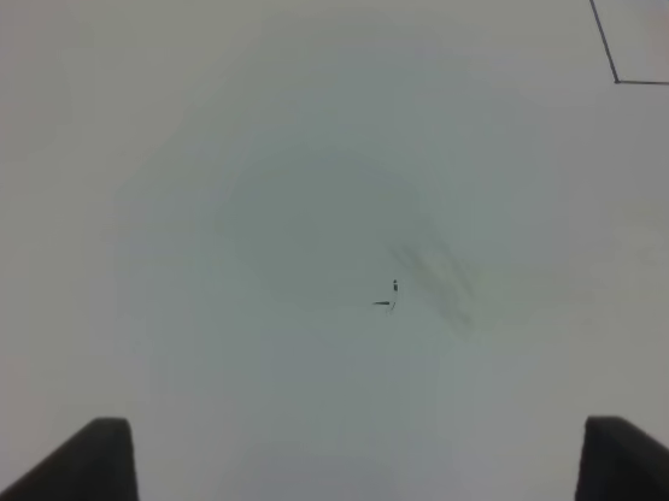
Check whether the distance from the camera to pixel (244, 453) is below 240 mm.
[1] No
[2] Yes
1
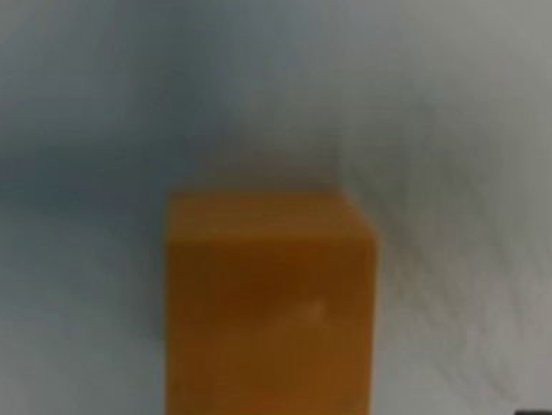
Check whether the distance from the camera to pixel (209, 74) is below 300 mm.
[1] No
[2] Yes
2
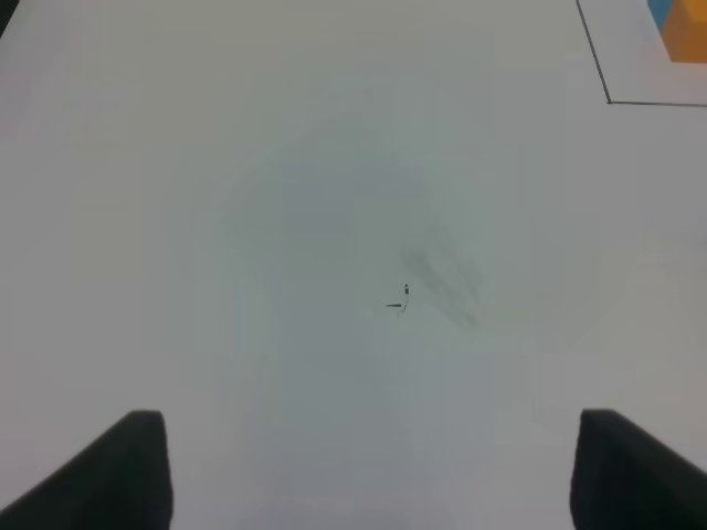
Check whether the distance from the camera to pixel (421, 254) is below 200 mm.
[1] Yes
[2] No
2
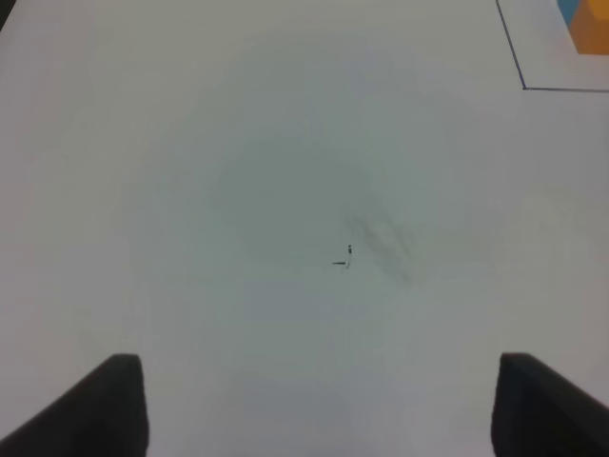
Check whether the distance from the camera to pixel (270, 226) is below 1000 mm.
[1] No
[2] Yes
2
